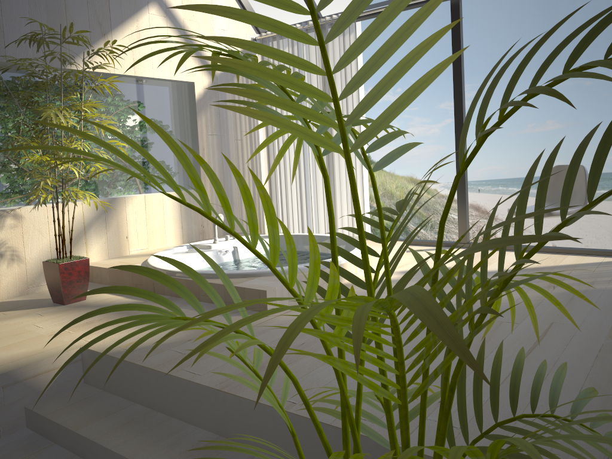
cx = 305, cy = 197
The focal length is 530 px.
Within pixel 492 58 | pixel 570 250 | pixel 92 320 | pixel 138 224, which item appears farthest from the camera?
pixel 492 58

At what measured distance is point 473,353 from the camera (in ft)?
6.95

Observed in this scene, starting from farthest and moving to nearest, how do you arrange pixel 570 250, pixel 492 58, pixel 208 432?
pixel 492 58
pixel 570 250
pixel 208 432

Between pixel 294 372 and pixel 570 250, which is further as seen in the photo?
pixel 570 250

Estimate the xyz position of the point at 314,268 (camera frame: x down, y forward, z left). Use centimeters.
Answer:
(7, 54, -1)

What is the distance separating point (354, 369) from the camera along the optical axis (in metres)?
0.53

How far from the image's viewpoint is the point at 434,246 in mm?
4547

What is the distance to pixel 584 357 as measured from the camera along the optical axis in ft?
6.63

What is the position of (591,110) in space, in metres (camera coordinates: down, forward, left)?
(-2.11, 12.79, -6.90)

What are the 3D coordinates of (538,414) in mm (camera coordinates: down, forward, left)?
(259, 633, -278)

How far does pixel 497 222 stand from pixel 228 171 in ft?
34.8

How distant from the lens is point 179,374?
2070mm

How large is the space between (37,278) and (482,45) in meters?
12.7

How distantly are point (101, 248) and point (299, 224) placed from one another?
1.95 meters

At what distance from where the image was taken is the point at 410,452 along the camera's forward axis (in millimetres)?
412

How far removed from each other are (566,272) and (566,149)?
434 inches

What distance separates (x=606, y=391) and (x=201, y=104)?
156 inches

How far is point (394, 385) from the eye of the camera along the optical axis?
1.74 ft

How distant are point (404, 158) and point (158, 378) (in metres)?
12.6

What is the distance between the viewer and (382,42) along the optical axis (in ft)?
45.8

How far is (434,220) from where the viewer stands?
14.3m

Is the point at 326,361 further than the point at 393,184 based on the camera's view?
No
